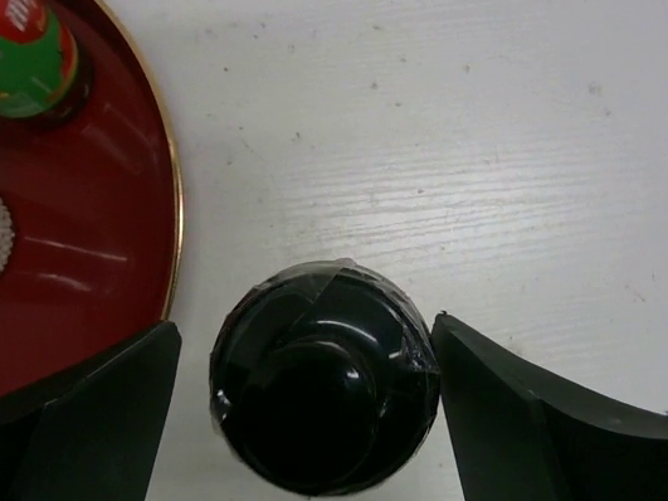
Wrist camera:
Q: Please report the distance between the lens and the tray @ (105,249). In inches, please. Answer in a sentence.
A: Along the camera's viewing axis, the tray @ (105,249) is 9.0 in out.
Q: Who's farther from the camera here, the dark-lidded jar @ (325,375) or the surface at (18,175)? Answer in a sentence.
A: Of the pair the dark-lidded jar @ (325,375) and the surface at (18,175), the one farther out is the surface at (18,175).
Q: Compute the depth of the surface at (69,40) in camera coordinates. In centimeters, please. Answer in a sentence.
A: The distance from the camera to the surface at (69,40) is 21.7 cm.
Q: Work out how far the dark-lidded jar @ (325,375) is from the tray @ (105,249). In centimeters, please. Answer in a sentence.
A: The dark-lidded jar @ (325,375) and the tray @ (105,249) sit about 16.6 cm from each other.
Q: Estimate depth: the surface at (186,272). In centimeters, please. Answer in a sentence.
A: From the viewpoint of this photo, the surface at (186,272) is 23.0 cm away.
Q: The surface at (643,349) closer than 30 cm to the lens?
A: Yes
